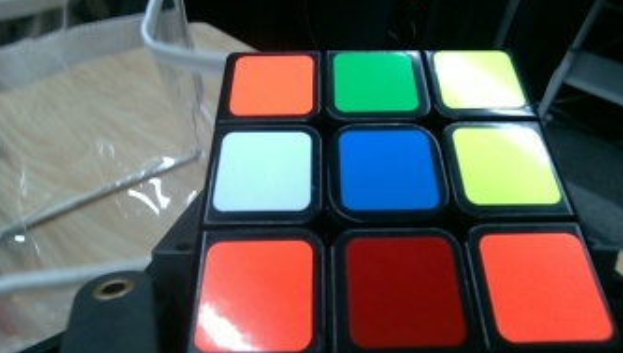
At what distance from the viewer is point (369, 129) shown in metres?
0.079

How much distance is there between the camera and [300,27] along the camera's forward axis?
1.823 metres

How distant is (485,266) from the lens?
64 millimetres

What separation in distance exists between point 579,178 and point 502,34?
35.65 inches

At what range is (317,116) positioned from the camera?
3.22 inches

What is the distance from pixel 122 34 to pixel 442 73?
306 mm

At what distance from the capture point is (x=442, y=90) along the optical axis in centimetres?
8.3

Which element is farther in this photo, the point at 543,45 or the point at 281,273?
the point at 543,45

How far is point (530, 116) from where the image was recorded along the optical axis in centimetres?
7.9

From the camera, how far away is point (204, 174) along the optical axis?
0.433m

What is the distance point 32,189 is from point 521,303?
447 millimetres

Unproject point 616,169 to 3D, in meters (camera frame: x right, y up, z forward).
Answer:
(1.343, 0.033, 1.717)

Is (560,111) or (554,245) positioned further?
(560,111)

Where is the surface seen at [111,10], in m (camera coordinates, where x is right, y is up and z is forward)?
(-0.145, 0.121, 0.301)

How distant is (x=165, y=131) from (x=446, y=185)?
1.506ft

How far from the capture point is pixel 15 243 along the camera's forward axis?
1.128ft

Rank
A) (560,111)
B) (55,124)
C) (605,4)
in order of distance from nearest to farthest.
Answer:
(55,124), (605,4), (560,111)

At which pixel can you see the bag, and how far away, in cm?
[55,101], 51.2 cm

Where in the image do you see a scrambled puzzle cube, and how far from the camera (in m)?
(393,202), 0.071 m
